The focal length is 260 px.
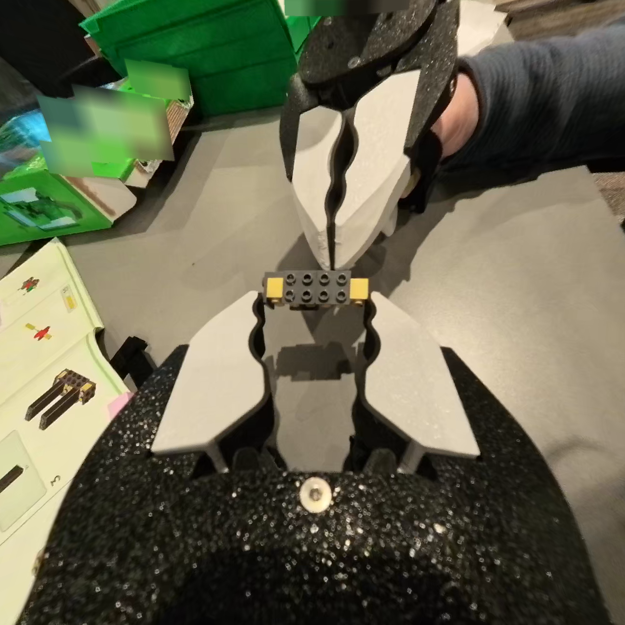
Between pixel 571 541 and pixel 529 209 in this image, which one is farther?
pixel 529 209

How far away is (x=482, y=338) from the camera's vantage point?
156 millimetres

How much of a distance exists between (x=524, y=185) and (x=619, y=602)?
236mm

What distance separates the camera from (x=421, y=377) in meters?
0.080

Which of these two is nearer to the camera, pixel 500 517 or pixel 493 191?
pixel 500 517

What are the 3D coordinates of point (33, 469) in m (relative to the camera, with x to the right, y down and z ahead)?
(-0.188, 0.106, 0.177)

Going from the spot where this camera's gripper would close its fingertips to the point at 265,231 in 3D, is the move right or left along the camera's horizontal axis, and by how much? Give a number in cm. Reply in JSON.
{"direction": "left", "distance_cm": 4.6}

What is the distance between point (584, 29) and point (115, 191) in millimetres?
2485

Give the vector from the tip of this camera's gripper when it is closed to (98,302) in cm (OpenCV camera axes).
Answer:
(-21.4, -0.1, 11.7)

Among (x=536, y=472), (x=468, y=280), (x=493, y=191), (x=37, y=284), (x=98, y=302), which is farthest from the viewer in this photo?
(x=37, y=284)

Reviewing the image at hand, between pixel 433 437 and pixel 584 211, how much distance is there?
218 mm

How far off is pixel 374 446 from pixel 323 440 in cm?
8.5

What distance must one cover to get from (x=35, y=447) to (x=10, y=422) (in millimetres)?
33

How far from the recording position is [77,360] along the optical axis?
203 mm

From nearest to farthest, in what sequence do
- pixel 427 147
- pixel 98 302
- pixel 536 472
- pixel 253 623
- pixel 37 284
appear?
pixel 253 623 < pixel 536 472 < pixel 427 147 < pixel 98 302 < pixel 37 284

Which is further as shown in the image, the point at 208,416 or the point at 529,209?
the point at 529,209

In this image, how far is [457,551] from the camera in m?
0.043

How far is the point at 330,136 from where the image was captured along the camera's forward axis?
5.24 inches

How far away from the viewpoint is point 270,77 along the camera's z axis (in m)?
0.343

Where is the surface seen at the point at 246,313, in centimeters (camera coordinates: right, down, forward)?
(-2.7, 0.0, 10.8)

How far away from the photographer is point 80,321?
0.249 meters

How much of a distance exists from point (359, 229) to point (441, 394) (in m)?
0.076

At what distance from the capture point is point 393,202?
12.1 centimetres

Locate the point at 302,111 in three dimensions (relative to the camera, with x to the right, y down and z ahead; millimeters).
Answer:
(-6, -113, 147)

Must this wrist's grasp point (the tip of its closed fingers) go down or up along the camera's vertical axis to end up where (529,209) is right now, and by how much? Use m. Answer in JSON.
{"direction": "up", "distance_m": 0.066}

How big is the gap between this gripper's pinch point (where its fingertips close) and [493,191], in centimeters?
17.8

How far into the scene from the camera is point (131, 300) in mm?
251
